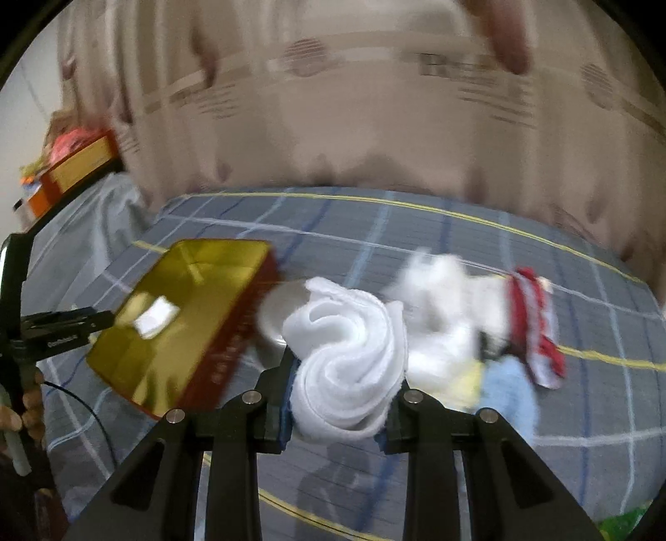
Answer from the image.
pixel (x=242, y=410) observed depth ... 6.9 cm
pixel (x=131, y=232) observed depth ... 73.6 cm
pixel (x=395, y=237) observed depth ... 36.6 cm
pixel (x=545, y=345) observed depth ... 17.0 cm
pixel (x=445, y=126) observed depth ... 32.4 cm
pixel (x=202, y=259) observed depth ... 35.7 cm
